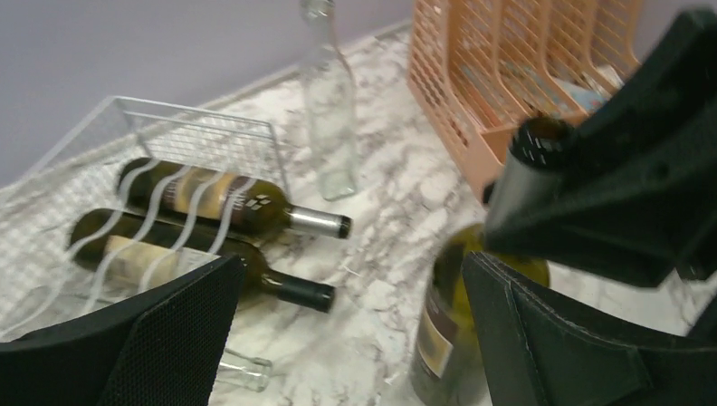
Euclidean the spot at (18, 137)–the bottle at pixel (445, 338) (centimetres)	64.5
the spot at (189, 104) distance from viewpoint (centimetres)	69.4
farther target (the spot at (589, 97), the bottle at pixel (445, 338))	spot at (589, 97)
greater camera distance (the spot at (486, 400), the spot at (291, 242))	spot at (291, 242)
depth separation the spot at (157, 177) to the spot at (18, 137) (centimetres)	9.0
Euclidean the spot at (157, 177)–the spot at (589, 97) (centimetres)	62.4
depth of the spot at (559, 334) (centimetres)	7.7
